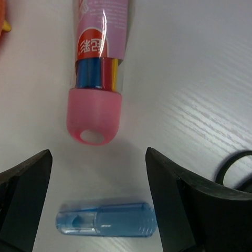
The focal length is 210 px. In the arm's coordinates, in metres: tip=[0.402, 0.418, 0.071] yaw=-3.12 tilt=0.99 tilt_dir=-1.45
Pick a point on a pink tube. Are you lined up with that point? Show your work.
Pink tube: at (96, 78)
Going straight down, the gripper lands at: (106, 153)
Offset right in the image ≈ 0.001 m
Offset up in the image ≈ 0.054 m
Image right, in the arm's axes = (cos(yaw), sin(yaw)) = (cos(-3.12), sin(-3.12)) = (-1.000, -0.022)
Image up, in the arm's axes = (-sin(yaw), cos(yaw)) = (0.022, -1.000)
Move = offset right * image right + offset up * image up = 0.001 * (-1.000, -0.022) + 0.054 * (0.022, -1.000) = (0.000, -0.054) m
Target = tip + move = (0.402, 0.418) + (0.000, -0.054) = (0.402, 0.364) m
Length of the move = sqrt(0.000^2 + (-0.054)^2) = 0.054 m
Lined up (within 0.02 m)? 0.054 >= 0.02, so no
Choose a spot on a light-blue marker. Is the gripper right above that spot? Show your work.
Light-blue marker: at (104, 221)
Going straight down, the gripper lands at: (106, 153)
Offset right in the image ≈ -0.001 m
Offset up in the image ≈ -0.056 m
Image right, in the arm's axes = (cos(yaw), sin(yaw)) = (cos(-3.12), sin(-3.12)) = (-1.000, -0.022)
Image up, in the arm's axes = (-sin(yaw), cos(yaw)) = (0.022, -1.000)
Move = offset right * image right + offset up * image up = -0.001 * (-1.000, -0.022) + (-0.056) * (0.022, -1.000) = (0.000, 0.056) m
Target = tip + move = (0.402, 0.418) + (0.000, 0.056) = (0.402, 0.474) m
Length of the move = sqrt(0.000^2 + 0.056^2) = 0.056 m
Lined up (within 0.02 m)? 0.056 >= 0.02, so no
